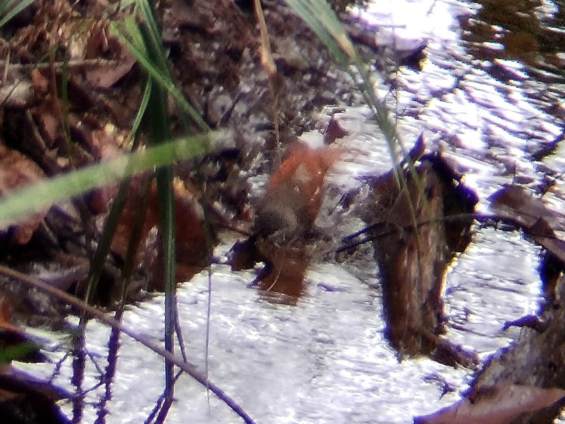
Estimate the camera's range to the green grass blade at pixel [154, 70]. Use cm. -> Depth: 56.4 cm.
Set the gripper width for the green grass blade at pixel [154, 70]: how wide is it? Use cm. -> Somewhere near 0.8 cm.
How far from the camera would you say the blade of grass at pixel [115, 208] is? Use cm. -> Looks like 59.0 cm.
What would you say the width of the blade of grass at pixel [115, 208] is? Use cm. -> Around 0.8 cm across.
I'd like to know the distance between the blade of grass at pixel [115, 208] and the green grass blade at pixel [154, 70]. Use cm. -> About 10.3 cm apart.
